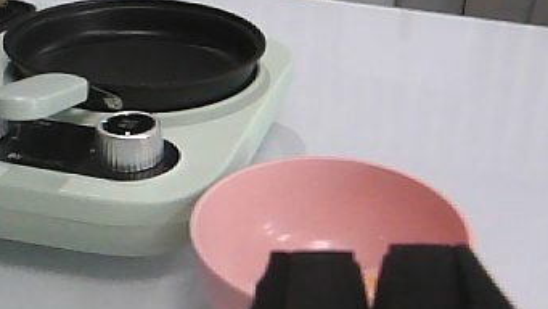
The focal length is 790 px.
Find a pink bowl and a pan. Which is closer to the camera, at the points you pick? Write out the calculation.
Pink bowl: at (301, 203), depth ≈ 42.0 cm
Pan: at (148, 53), depth ≈ 55.6 cm
Comparison: 42.0 < 55.6
Closer: pink bowl
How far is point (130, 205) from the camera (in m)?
0.38
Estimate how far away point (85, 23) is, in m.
0.57
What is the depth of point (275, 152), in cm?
55.8
